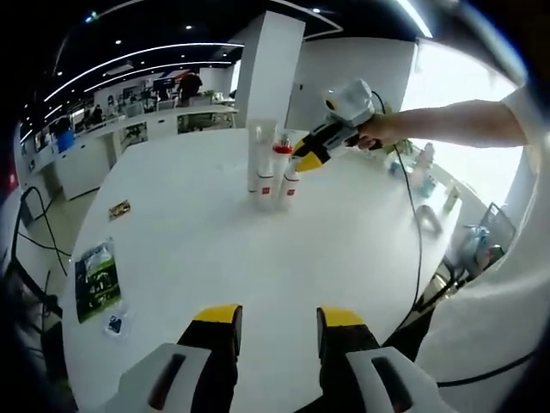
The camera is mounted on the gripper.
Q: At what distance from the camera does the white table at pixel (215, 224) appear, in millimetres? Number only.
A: 335
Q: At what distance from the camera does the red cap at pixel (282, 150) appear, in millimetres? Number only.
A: 346
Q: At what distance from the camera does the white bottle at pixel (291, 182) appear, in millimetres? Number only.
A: 352
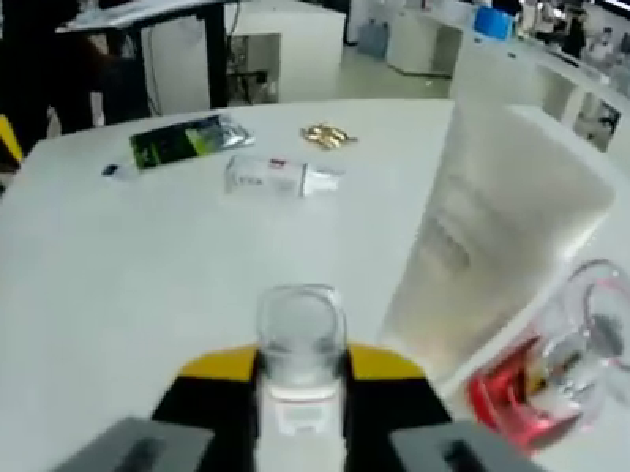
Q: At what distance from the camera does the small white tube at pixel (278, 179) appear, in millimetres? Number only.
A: 333
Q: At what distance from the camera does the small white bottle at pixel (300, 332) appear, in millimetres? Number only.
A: 103
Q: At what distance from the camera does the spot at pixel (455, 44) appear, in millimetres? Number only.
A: 3173
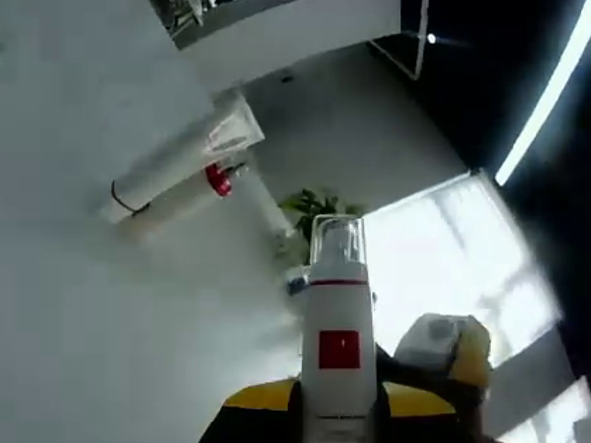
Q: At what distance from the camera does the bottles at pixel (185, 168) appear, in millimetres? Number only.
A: 264
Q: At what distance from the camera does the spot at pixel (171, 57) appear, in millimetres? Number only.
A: 732
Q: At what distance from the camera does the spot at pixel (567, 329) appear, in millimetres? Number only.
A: 1843
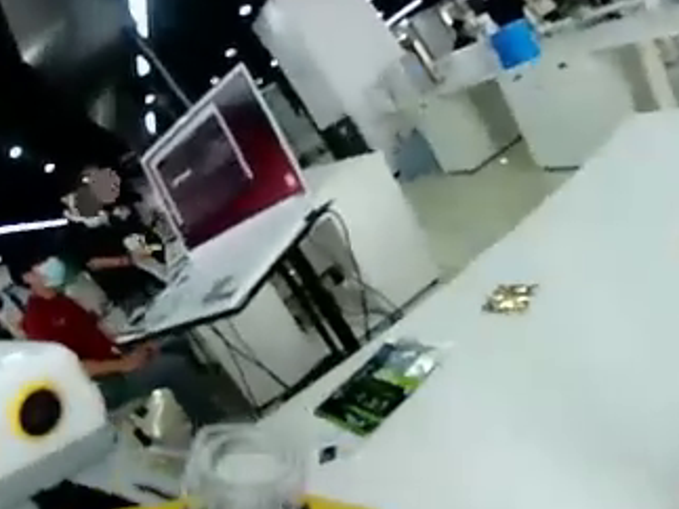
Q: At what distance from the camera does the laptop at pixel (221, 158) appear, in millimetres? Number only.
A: 727
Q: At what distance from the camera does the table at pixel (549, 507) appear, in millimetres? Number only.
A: 260
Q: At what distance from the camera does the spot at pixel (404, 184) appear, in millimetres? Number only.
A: 4583
